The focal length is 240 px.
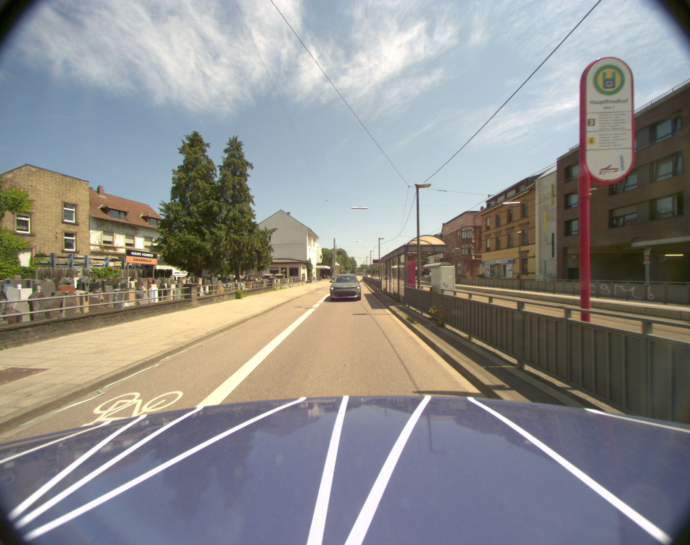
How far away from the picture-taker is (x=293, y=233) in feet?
152

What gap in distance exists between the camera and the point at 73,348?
17.5 feet

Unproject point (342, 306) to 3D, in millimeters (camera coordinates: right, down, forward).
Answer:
(-190, 1627, 12778)

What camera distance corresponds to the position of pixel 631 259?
26564 mm

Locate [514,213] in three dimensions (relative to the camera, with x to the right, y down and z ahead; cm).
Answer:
(2436, -892, 3508)

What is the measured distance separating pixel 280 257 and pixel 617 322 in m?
44.7

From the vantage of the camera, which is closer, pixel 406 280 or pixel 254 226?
pixel 406 280

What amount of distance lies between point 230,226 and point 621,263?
136ft

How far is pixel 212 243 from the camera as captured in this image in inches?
876

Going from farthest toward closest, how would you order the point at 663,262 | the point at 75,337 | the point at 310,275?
the point at 310,275 → the point at 663,262 → the point at 75,337

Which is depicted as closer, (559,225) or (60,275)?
(60,275)

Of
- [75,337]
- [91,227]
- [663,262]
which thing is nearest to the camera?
[75,337]

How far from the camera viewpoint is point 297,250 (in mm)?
45920

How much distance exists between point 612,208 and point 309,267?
38667 millimetres

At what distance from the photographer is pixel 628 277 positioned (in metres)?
26.6

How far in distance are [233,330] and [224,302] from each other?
20.1 feet

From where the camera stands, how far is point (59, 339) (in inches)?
220

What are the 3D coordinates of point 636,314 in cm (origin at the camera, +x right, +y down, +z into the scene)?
(1126, 152, 942)

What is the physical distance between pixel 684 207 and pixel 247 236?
34.5 metres

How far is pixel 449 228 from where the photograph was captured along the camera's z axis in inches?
2343

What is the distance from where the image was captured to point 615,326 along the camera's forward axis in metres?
7.89

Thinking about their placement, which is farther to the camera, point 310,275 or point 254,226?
point 310,275

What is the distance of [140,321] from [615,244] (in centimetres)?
3739
